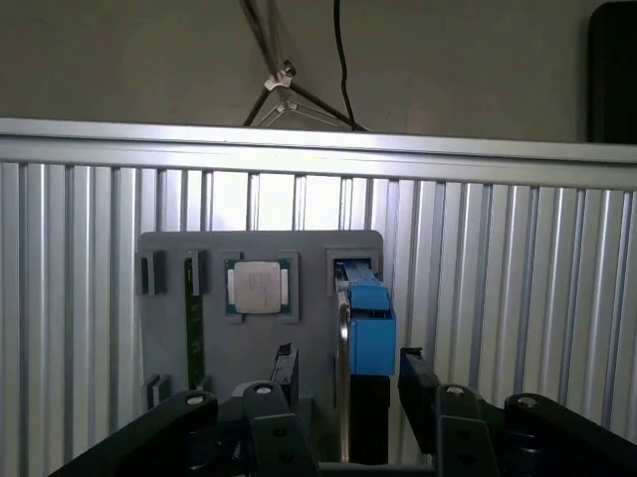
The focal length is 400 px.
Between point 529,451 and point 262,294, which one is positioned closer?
point 529,451

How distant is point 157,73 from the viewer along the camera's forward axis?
1.167 metres

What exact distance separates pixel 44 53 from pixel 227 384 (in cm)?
132.0

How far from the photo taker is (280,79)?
0.876 metres

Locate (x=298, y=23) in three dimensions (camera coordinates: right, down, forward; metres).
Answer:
(-0.059, -0.651, 1.153)

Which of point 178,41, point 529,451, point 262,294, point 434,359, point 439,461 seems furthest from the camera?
point 178,41

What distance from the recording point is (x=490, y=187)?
0.346 m

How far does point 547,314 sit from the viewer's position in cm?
34.6

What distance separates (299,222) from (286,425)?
259mm

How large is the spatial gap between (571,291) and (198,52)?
1.178 metres

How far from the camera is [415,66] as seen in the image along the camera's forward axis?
1.158 metres

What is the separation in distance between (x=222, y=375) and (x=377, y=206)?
0.648 feet

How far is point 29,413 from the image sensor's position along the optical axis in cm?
34.2

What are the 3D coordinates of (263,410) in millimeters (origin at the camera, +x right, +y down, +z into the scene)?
(-14, 41, 97)

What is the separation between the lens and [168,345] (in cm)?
33.5

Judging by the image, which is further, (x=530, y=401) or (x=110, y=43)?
(x=110, y=43)

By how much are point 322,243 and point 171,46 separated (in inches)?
43.83

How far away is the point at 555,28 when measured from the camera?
1.158 meters

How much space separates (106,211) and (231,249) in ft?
0.380

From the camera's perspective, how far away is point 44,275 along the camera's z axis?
34.0 centimetres

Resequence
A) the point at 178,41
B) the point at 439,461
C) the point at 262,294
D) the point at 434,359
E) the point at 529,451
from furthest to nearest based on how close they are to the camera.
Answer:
the point at 178,41 > the point at 434,359 > the point at 262,294 > the point at 529,451 > the point at 439,461

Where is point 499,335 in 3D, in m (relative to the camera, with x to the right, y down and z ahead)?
(0.160, 0.081, 0.346)
